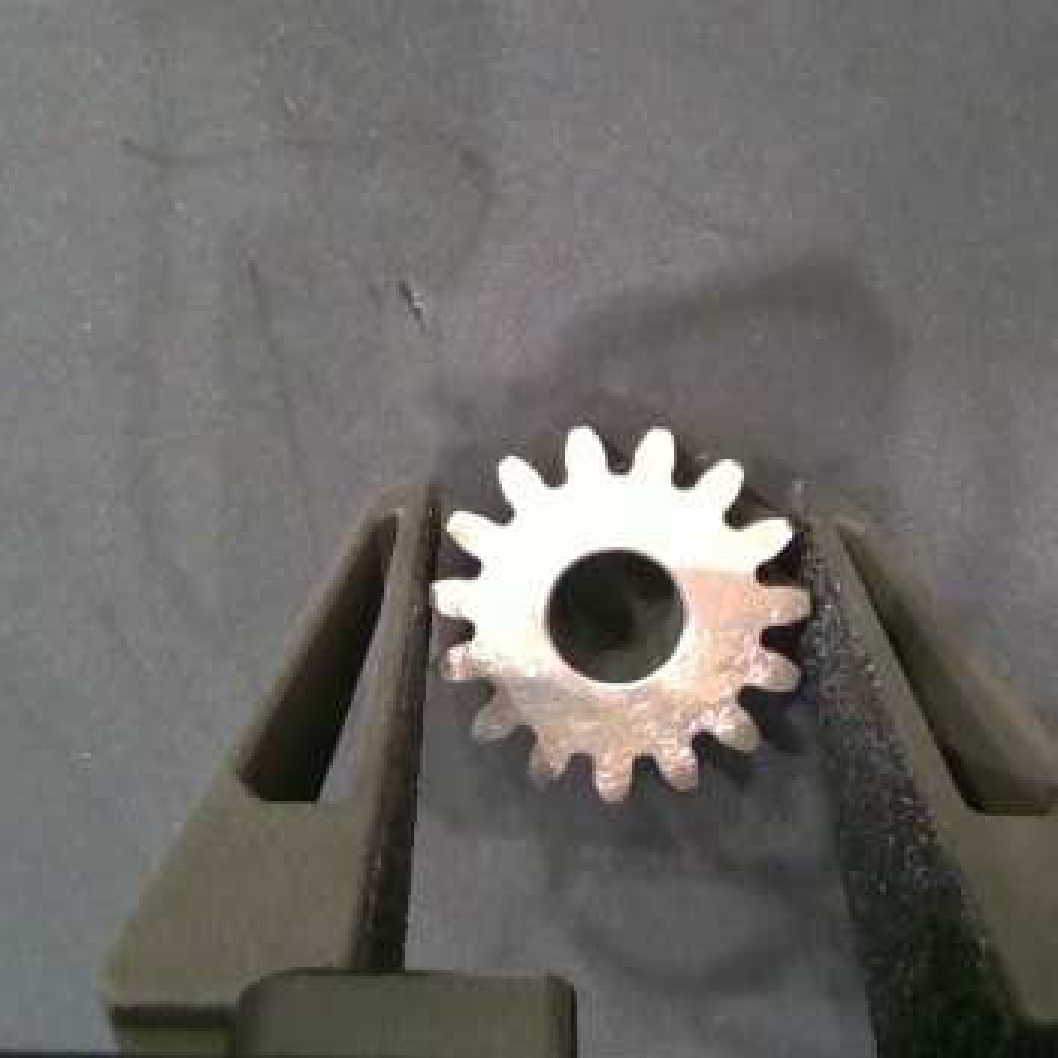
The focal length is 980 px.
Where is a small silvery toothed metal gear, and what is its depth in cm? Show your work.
Pixel: (618, 606)
Edges: (613, 799), (626, 467)
Size in pixels = √((626 − 613)² + (799 − 467)²) = 332 px
Real size ≈ 4.0 cm
Depth = focal length × real size ÷ size in pixels = 980 × 4.0 ÷ 332 = 11.8 cm
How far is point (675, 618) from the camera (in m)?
0.120
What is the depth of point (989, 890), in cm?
7.0
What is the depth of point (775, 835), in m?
0.133
